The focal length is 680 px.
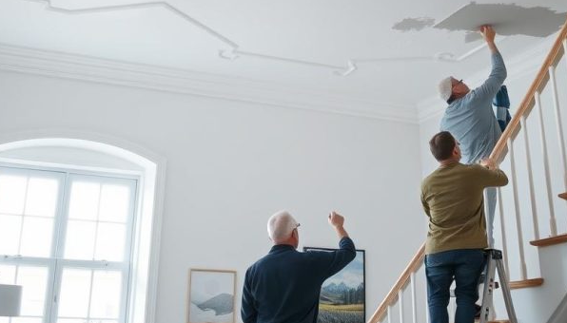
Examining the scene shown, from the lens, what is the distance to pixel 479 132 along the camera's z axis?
14.1ft

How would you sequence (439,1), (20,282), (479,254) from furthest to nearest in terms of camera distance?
(20,282), (439,1), (479,254)

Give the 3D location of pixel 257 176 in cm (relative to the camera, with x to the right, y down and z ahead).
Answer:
(-26, 14, 667)

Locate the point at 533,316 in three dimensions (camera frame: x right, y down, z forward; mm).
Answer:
(1333, 829, 3634)

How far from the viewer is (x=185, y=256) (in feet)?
20.4

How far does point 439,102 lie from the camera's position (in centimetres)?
711

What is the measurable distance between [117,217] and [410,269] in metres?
3.21

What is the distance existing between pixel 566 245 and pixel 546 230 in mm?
1990

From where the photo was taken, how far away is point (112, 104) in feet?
20.8

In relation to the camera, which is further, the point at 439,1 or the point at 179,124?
the point at 179,124

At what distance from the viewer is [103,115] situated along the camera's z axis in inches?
247

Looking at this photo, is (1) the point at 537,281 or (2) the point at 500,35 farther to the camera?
(2) the point at 500,35

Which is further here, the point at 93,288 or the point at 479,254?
the point at 93,288

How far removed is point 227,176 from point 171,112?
82 centimetres

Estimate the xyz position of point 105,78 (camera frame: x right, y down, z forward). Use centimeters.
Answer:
(-167, -78, 631)

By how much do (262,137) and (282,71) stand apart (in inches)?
28.7

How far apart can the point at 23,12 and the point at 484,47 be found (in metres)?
3.89

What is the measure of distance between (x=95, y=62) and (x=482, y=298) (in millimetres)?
4279

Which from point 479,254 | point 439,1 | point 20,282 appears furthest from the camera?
point 20,282

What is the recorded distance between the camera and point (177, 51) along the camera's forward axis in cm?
603

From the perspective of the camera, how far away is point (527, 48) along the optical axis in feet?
19.2

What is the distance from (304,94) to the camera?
6977 mm

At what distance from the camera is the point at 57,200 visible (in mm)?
6313
